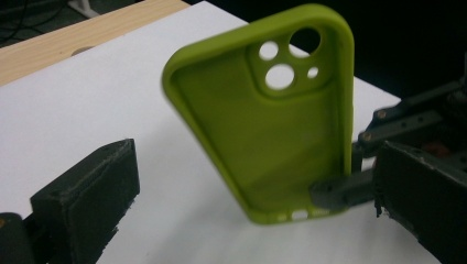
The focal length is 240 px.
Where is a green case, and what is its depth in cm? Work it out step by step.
Pixel: (275, 120)
Opposite edges: (204, 149), (351, 97)
Span in pixels = √((351 − 204)² + (149 − 97)²) = 156 px
Real span ≈ 7.8 cm
Distance = focal length × real span / span in pixels = 240 × 7.8 / 156 = 12.0 cm
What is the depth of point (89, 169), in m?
0.066
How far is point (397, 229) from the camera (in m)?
0.246
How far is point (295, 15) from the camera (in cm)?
8.9
